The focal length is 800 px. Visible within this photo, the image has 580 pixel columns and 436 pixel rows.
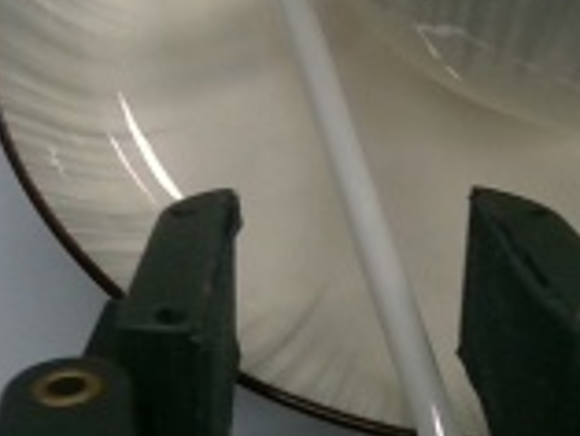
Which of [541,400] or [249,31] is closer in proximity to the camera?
[541,400]

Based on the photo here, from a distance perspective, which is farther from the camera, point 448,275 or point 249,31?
point 249,31

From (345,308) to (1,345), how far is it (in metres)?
0.062

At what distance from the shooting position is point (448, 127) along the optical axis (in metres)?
0.155

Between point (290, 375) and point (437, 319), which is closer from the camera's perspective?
point (290, 375)

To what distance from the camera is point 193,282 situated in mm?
80

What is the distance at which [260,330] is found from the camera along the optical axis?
12.8cm

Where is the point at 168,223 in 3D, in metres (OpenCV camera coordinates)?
(-0.014, 0.001, 0.092)

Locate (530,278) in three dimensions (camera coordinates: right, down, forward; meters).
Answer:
(0.024, 0.006, 0.082)

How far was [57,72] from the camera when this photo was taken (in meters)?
0.144

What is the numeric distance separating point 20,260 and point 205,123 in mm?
44

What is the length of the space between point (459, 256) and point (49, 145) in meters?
0.073

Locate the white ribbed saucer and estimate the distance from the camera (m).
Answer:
[97, 46], 0.154 m

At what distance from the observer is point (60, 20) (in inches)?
5.92

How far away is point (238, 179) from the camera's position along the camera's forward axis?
0.150m

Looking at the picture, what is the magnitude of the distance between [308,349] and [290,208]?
40 mm

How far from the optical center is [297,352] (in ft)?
0.360

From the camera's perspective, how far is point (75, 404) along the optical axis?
2.64 inches
